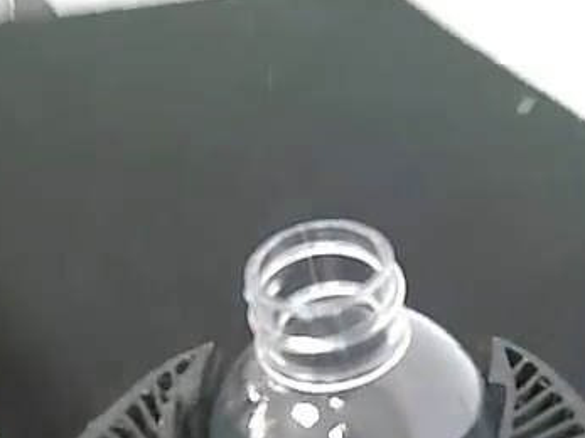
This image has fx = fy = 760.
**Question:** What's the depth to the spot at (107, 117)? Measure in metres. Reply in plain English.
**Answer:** It's 0.365 m away.

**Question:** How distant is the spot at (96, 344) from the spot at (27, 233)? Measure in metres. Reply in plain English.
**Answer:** Around 0.063 m, point to point.

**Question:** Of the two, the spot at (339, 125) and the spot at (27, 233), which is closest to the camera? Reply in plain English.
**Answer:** I'd say the spot at (27, 233).

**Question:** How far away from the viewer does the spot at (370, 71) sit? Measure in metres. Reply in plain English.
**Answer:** The camera is 0.438 m from the spot at (370, 71).

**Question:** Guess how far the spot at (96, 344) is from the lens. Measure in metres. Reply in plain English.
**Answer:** It's 0.260 m away.

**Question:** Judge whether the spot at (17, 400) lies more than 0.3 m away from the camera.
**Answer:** no

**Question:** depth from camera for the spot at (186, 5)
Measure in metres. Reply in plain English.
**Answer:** I'd say 0.464 m.

